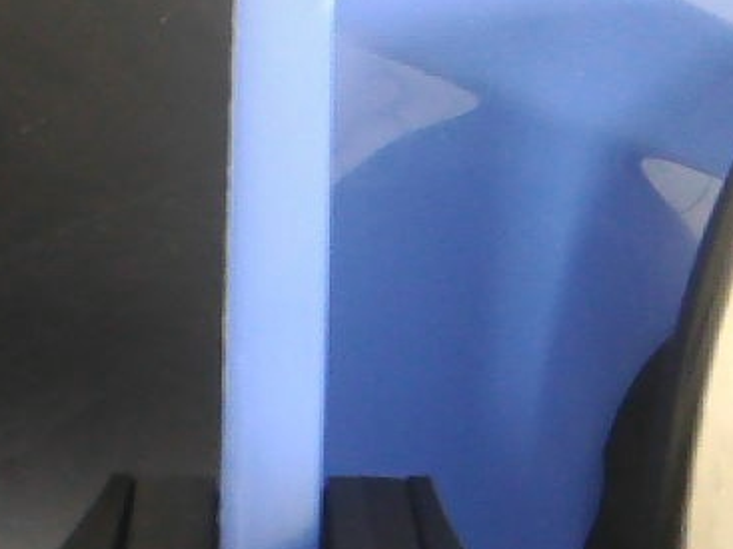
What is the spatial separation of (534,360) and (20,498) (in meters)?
0.196

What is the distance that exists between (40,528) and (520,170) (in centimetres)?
20.9

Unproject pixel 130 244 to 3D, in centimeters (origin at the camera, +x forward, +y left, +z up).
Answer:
(34.6, 8.3, 1.1)

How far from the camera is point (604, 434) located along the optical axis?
0.625 ft

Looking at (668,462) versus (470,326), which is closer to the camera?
(668,462)

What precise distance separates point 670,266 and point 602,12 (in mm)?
67

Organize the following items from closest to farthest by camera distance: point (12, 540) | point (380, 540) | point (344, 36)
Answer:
point (380, 540)
point (344, 36)
point (12, 540)

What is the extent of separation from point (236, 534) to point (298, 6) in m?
0.053

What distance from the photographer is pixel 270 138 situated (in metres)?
0.097

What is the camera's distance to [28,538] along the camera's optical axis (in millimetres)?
314

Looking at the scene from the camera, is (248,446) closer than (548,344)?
Yes

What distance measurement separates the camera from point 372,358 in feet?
0.590

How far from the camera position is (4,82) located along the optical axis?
31.7cm

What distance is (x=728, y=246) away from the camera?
113 mm

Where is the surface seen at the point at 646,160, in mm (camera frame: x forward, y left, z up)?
(204, -55, 22)

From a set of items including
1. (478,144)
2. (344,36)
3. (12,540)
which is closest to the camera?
(344,36)

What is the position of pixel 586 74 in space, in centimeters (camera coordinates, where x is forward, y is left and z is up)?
(17.6, -3.7, 3.4)

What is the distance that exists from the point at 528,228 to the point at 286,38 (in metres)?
0.099

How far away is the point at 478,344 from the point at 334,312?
3.0 cm

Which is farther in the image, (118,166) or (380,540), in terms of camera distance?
(118,166)

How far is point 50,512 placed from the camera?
12.35 inches

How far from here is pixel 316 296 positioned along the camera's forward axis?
9.8cm

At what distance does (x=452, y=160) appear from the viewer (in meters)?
0.183
